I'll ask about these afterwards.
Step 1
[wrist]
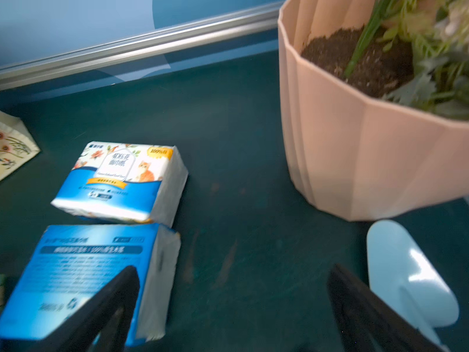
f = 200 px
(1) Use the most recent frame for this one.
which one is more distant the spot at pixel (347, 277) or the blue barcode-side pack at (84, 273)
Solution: the blue barcode-side pack at (84, 273)
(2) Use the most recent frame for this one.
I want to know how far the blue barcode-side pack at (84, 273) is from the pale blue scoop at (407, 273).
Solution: 325 mm
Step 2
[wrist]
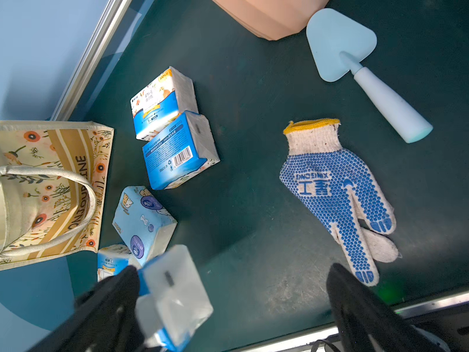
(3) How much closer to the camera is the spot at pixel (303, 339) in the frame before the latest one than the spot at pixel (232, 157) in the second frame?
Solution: 161 mm
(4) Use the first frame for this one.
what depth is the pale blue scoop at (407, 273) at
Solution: 215 mm
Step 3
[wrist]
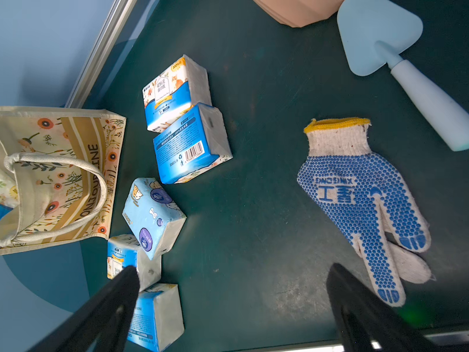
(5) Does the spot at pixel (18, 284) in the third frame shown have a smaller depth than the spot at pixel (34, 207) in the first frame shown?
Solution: no
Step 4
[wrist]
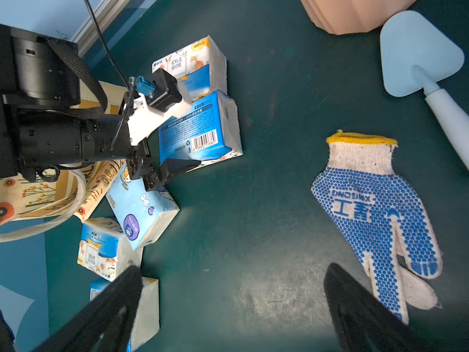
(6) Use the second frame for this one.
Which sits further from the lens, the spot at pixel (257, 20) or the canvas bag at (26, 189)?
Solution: the canvas bag at (26, 189)
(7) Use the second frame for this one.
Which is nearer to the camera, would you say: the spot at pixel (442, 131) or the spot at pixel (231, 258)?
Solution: the spot at pixel (442, 131)
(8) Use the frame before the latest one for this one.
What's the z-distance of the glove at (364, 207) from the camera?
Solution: 241 mm
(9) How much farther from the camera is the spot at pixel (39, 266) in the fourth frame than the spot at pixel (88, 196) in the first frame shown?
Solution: 398 mm
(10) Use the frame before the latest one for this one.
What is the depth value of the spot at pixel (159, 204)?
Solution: 411 mm
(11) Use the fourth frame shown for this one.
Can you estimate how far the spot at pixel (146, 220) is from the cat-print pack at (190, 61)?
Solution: 275 mm
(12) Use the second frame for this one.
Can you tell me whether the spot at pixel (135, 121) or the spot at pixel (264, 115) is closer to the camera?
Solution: the spot at pixel (264, 115)
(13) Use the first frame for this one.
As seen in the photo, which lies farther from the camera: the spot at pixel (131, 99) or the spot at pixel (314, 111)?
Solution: the spot at pixel (131, 99)
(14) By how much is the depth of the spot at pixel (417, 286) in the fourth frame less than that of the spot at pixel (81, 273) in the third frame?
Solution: 507 mm
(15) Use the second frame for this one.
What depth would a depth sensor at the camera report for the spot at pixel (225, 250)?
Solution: 376 mm
